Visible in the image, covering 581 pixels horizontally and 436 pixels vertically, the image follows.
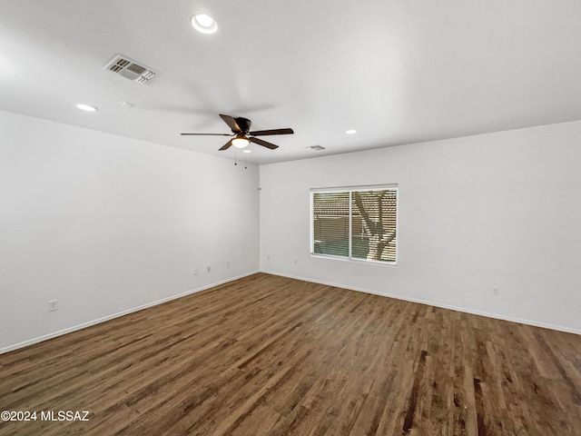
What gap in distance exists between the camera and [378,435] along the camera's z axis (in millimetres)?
1608

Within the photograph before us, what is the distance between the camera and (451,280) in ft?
12.2

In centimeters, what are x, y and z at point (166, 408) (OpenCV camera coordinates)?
(-101, 155, 185)

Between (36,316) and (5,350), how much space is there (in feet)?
1.27

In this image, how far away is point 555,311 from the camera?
309cm

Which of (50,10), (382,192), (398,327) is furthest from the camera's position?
(382,192)

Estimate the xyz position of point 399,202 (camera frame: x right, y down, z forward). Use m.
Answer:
(2.00, -0.29, 4.14)

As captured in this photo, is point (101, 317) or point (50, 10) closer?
point (50, 10)

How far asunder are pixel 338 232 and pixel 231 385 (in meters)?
3.54

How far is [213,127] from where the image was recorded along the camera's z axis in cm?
320

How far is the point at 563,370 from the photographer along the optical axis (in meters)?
2.30

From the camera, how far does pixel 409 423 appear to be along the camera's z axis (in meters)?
1.71

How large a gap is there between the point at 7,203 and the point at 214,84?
289 centimetres

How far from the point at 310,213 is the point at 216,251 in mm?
2266

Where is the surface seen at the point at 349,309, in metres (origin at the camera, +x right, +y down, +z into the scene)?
(0.97, 1.51, 3.75)

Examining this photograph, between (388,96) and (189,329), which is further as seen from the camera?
(189,329)

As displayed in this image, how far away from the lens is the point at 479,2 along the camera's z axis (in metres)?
1.24

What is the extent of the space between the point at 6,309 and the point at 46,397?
144 cm

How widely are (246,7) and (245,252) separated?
4.95 m

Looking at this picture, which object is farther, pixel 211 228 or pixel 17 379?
pixel 211 228

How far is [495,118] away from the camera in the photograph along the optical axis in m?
2.88

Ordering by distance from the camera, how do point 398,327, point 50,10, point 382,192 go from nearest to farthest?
point 50,10, point 398,327, point 382,192

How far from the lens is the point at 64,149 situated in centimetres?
304
